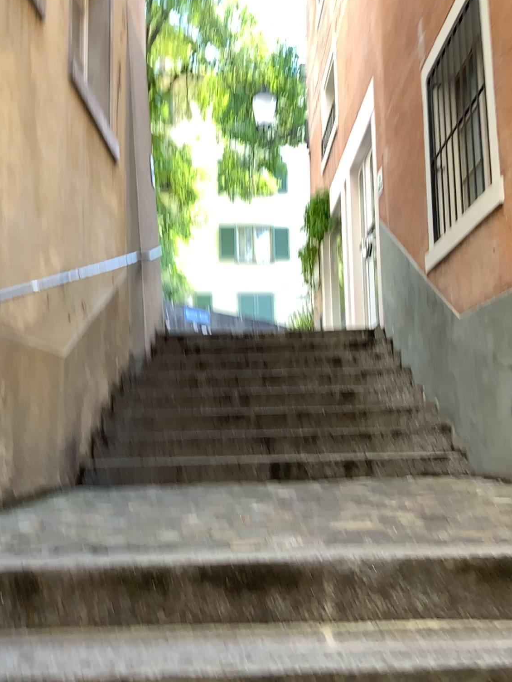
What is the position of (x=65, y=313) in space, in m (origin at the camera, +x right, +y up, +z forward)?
(-1.11, 0.16, 4.23)

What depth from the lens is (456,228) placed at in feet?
15.1

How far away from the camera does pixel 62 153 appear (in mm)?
4430

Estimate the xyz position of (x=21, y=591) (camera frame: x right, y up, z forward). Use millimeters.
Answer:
(-550, -588, 1674)

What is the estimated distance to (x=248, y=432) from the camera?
481 centimetres

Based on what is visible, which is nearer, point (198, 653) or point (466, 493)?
point (198, 653)

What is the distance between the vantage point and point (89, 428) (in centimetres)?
471

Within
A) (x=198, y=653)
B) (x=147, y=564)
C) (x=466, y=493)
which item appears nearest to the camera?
(x=198, y=653)

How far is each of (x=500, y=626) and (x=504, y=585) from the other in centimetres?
14

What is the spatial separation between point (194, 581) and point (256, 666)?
0.33 metres

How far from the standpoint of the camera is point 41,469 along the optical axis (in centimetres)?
358

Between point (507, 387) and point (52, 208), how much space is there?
2648 millimetres

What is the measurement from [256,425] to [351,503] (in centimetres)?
225

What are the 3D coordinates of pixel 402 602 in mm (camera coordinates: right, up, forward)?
(340, -607, 1661)

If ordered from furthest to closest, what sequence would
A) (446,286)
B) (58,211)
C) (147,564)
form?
(446,286) > (58,211) > (147,564)

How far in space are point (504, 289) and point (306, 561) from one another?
2.42 meters

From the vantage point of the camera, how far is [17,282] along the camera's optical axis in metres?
3.40

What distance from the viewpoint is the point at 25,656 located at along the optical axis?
1.45 metres

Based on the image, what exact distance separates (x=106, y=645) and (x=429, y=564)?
0.76 meters

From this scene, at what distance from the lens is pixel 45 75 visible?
4.07 meters

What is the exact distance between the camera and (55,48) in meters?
4.26

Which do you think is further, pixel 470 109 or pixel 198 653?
pixel 470 109
